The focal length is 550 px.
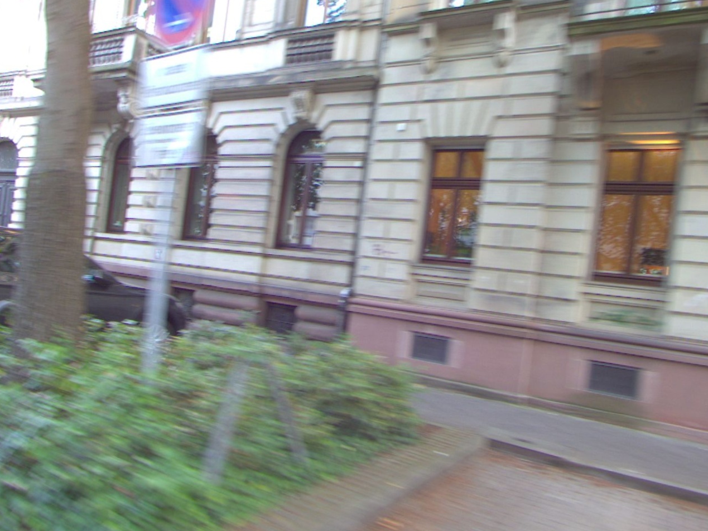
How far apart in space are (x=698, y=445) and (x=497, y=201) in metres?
3.96

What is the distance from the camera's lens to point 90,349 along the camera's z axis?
528 centimetres

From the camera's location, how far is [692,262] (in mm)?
6884

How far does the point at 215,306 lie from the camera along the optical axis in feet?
35.3

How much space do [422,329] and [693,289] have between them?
362 cm

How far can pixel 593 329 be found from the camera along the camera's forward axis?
7485 millimetres

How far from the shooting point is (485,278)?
8.05m

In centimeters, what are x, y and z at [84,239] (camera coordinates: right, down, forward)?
(-208, -19, 428)

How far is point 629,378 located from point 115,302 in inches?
269

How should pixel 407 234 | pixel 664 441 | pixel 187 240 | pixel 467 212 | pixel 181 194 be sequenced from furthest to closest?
pixel 467 212, pixel 187 240, pixel 407 234, pixel 664 441, pixel 181 194

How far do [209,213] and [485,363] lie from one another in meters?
6.72

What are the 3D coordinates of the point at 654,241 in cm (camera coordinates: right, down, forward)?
(672, -52, 1232)

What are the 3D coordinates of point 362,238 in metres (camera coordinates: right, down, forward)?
(0.15, -0.43, 9.30)

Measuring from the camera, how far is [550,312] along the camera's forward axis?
7635mm

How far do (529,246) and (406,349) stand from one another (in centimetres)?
237

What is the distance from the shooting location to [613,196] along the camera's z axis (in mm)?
7770

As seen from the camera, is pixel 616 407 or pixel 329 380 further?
pixel 616 407

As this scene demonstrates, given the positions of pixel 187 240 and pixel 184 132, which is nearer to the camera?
pixel 184 132

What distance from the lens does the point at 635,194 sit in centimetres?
761

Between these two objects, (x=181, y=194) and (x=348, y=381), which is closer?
(x=181, y=194)

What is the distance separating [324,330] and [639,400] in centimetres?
486

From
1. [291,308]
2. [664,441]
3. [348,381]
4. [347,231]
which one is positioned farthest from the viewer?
[291,308]

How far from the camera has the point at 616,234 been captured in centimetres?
1271
